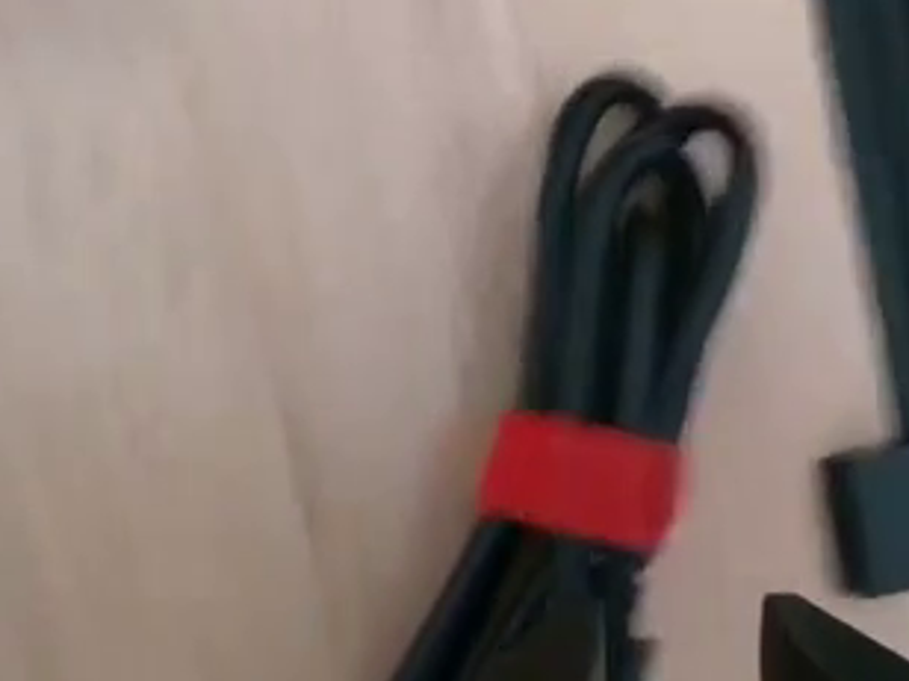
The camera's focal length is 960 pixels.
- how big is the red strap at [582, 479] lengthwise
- 2.5 cm
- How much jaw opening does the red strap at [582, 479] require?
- 1.5 cm
